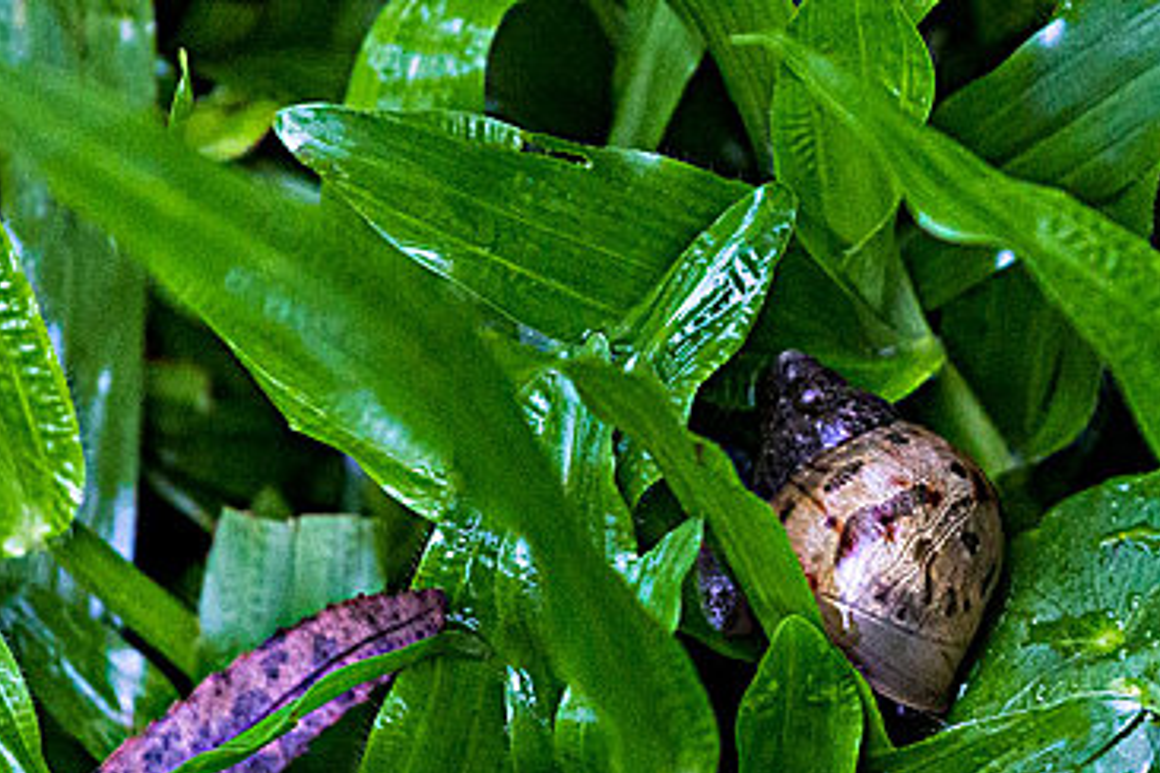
As far as I can tell, point (419, 403) is 15 cm from the camera.
The distance separating the snail shell seen at (879, 527) and point (419, 403) is roughly 5 cm.
The camera sees point (1, 448) at a depth of 20 cm.
Point (790, 464) sits 20 cm from the camera.
The snail shell seen at (879, 527) is at a depth of 19 cm.
The actual distance between point (790, 464) and point (733, 245) is close to 2 cm.
